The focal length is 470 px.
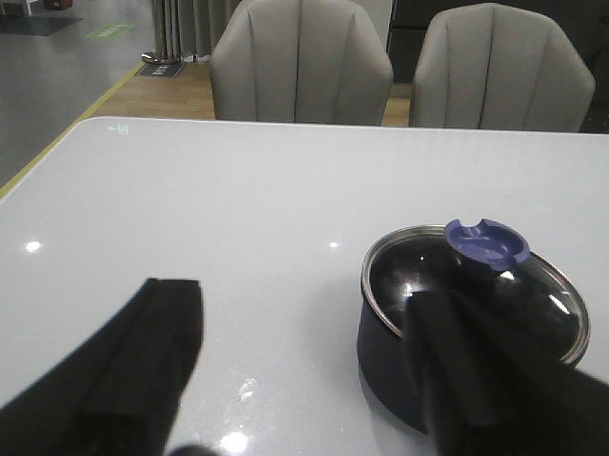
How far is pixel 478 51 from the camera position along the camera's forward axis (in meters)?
1.290

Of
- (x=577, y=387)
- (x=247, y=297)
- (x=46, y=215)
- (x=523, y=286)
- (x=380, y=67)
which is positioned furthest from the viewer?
(x=380, y=67)

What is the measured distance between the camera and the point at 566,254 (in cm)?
58.0

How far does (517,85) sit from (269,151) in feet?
2.820

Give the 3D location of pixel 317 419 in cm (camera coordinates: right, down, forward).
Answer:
(0.9, 16.7, 36.8)

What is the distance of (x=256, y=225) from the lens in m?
0.593

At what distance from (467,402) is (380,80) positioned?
3.965ft

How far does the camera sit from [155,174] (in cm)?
68.6

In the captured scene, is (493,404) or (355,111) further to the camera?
(355,111)

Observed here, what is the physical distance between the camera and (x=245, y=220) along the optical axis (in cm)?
60.2

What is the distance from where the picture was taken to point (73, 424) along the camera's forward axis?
0.223 ft

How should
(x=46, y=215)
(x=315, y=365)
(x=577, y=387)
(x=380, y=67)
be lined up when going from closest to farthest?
1. (x=577, y=387)
2. (x=315, y=365)
3. (x=46, y=215)
4. (x=380, y=67)

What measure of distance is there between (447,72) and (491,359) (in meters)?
1.298

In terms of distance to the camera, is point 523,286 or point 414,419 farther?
point 523,286

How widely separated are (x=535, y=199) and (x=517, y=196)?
0.083ft

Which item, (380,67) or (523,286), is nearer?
(523,286)

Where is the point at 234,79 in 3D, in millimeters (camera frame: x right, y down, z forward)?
(-184, -333, 1217)

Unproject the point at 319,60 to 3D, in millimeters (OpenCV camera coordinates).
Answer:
(38, -406, 1293)

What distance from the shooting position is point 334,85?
1302mm

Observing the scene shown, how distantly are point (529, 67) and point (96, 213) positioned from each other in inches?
46.30

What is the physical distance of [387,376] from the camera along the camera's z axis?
358mm

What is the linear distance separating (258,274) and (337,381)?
15.7cm

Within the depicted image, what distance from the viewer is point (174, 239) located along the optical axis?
55.8 centimetres
